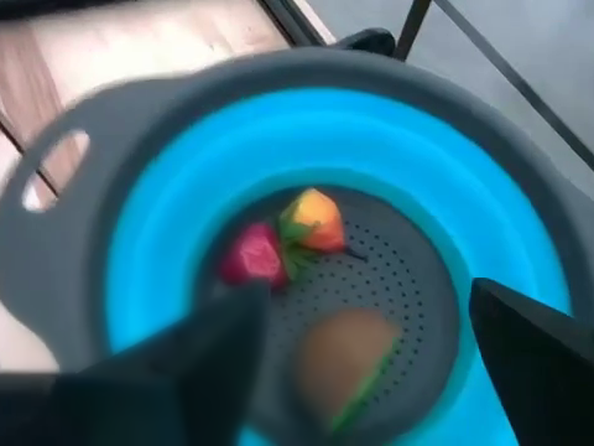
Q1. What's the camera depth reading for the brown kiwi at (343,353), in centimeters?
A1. 16.5 centimeters

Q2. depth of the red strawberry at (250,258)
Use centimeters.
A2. 19.4 centimeters

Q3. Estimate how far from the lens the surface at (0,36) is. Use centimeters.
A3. 33.9 centimeters

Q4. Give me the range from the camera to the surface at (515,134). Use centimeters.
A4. 18.0 centimeters

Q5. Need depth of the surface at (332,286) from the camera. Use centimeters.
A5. 21.7 centimeters

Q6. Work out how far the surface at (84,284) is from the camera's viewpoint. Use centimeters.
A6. 13.0 centimeters

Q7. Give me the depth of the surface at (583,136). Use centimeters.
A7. 154.8 centimeters

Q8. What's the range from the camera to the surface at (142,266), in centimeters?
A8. 15.9 centimeters

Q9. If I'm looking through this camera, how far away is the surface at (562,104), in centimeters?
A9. 162.1 centimeters

